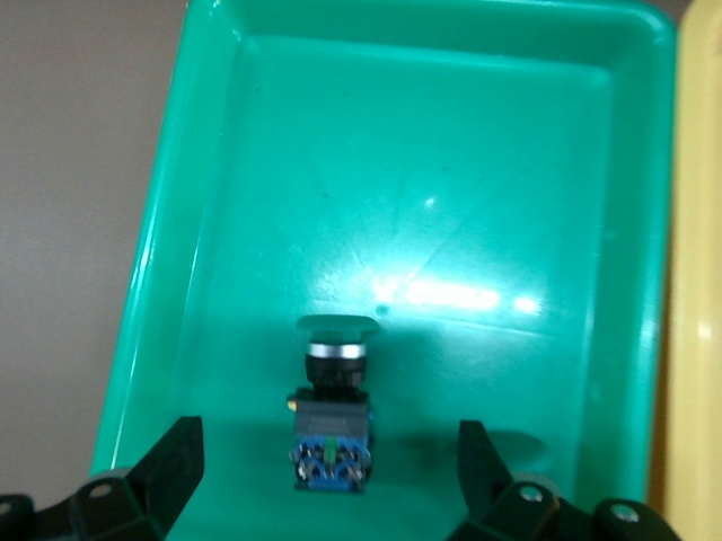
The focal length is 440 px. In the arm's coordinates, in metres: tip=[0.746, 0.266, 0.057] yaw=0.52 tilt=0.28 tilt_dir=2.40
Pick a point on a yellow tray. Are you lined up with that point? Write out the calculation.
Yellow tray: at (693, 467)
Spot straight below the gripper: (345, 415)
Error right in the image ≈ 0.148 m
Error up in the image ≈ -0.021 m
Image right, in the arm's axes = (cos(yaw), sin(yaw)) = (cos(0.52), sin(0.52)) = (0.868, 0.497)
Image up, in the arm's axes = (-sin(yaw), cos(yaw)) = (-0.497, 0.868)
Move = error right × image right + error up × image up = 0.148 × (0.868, 0.497) + (-0.021) × (-0.497, 0.868) = (0.139, 0.055) m
Goal = tip + move = (0.746, 0.266) + (0.139, 0.055) = (0.885, 0.321) m
Length of the move = √(0.139² + 0.055²) = 0.149 m
Lined up (within 0.02 m)? 0.149 ≥ 0.02, so no
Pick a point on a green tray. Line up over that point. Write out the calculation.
Green tray: at (442, 169)
Spot straight below the gripper: (345, 415)
Error right in the image ≈ 0.050 m
Error up in the image ≈ 0.123 m
Image right, in the arm's axes = (cos(yaw), sin(yaw)) = (cos(0.52), sin(0.52)) = (0.868, 0.497)
Image up, in the arm's axes = (-sin(yaw), cos(yaw)) = (-0.497, 0.868)
Move = error right × image right + error up × image up = 0.050 × (0.868, 0.497) + 0.123 × (-0.497, 0.868) = (-0.018, 0.132) m
Goal = tip + move = (0.746, 0.266) + (-0.018, 0.132) = (0.728, 0.398) m
Length of the move = √((-0.018)² + 0.132²) = 0.133 m
Lined up before the move (within 0.02 m)? 0.133 ≥ 0.02, so no
